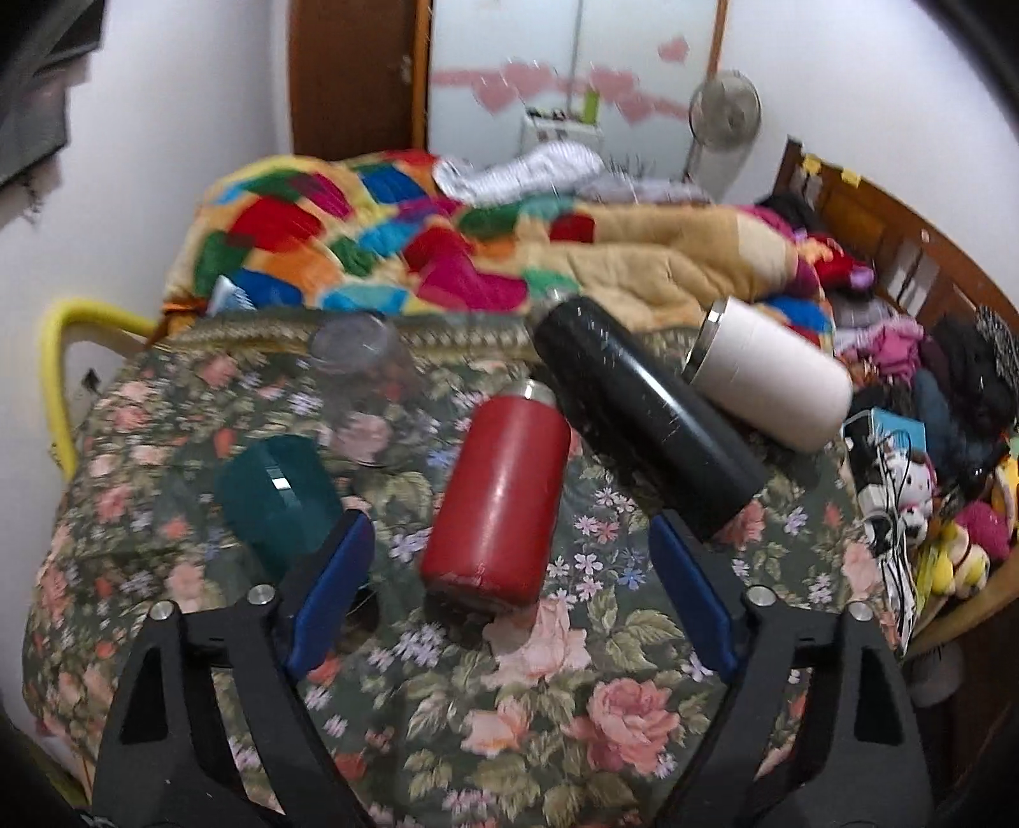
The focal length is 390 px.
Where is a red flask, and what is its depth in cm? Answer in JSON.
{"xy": [500, 497], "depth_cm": 17.7}
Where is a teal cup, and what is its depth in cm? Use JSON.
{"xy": [274, 497], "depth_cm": 15.8}
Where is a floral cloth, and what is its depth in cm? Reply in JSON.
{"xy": [547, 700], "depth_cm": 15.9}
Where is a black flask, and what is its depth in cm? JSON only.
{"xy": [644, 407], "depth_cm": 22.4}
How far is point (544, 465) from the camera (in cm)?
19.8
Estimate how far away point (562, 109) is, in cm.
151.6
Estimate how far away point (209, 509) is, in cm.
23.2
